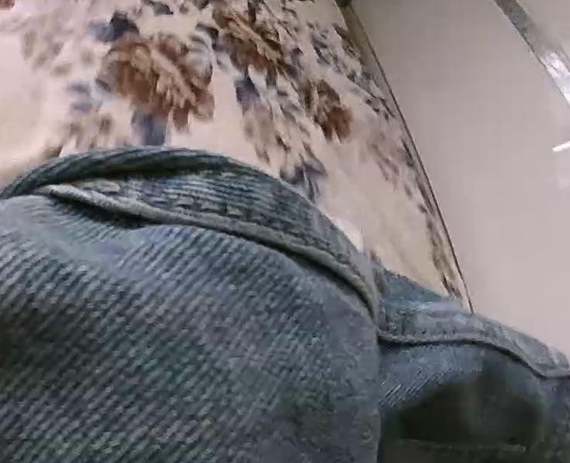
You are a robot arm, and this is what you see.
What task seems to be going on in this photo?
handling a garment
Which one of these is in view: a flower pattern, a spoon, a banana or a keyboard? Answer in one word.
flowers
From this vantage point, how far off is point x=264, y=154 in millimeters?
648 mm.
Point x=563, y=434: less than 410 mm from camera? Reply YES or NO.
YES.
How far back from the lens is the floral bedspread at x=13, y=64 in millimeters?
481 mm.
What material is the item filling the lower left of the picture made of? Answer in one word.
denim
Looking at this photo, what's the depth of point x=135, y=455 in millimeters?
70 mm.
